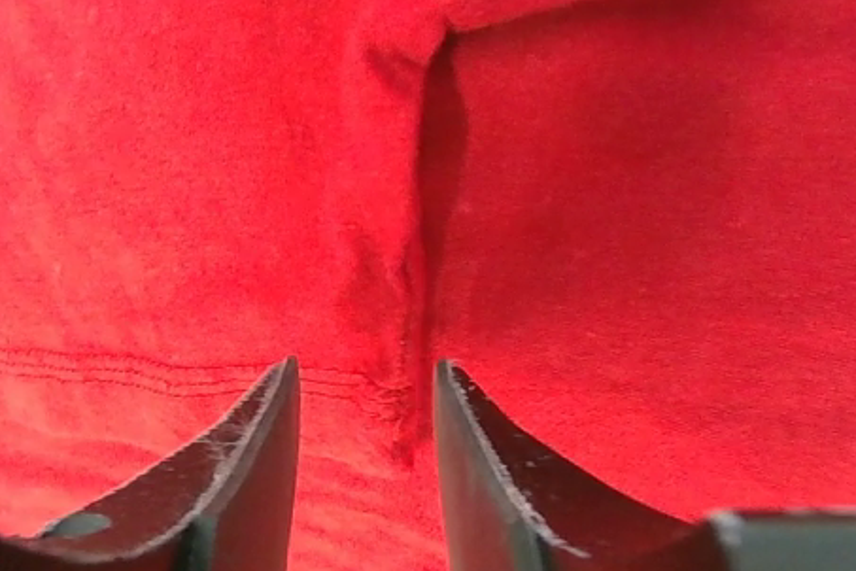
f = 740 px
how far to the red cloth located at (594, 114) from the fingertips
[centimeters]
6.7
